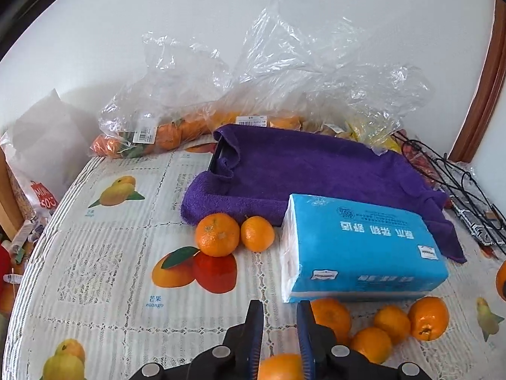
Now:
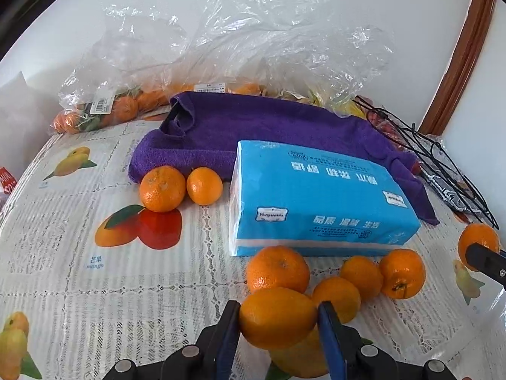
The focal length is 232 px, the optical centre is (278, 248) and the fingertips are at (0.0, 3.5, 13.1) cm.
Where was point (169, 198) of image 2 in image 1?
[225, 246]
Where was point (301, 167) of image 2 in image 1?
[349, 227]
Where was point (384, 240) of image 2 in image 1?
[416, 288]
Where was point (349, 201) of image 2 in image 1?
[389, 258]
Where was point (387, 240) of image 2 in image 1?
[419, 288]
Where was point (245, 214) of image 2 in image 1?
[302, 275]
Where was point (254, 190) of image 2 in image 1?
[309, 253]
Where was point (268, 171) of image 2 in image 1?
[321, 233]
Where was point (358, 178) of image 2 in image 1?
[397, 234]
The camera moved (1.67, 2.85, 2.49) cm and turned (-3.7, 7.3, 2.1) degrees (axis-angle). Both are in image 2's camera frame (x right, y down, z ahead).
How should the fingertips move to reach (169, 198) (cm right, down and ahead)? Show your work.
Same point in image 1: (225, 246)
Lens distortion: too large to triangulate
Depth ≈ 17.4 cm
Right of the camera ≈ -9.1 cm
Down from the camera ≈ -4.1 cm
From the fingertips = (right, down, depth) − fingertips = (-9.1, -4.1, 17.4) − (0.0, 3.5, 13.1) = (-9.1, -7.6, 4.3) cm
Would the fingertips close on that exact spot? no
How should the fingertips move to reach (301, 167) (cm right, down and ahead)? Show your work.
Same point in image 1: (349, 227)
Lens distortion: small
With the camera's turn undone = (349, 227) rotated by (3.7, -7.3, -2.1) degrees = (317, 211)
Shift in y = 211 − 167 = 44 px
Pixels from centre = 211 − 248 = -37 px
Depth = (focal length × move down − pixels from centre × move ahead) / shift = (232 × 2.85 − (-37) × 2.49) / 44 = (661.2 − (-92.13)) / 44 = 753.33 / 44 = 17.1 cm
Right of the camera ≈ 1.7 cm
Down from the camera ≈ -6.2 cm
From the fingertips = (right, down, depth) − fingertips = (1.7, -6.2, 17.1) − (0.0, 3.5, 13.1) = (1.7, -9.7, 4.0) cm
Would the fingertips close on that exact spot? no
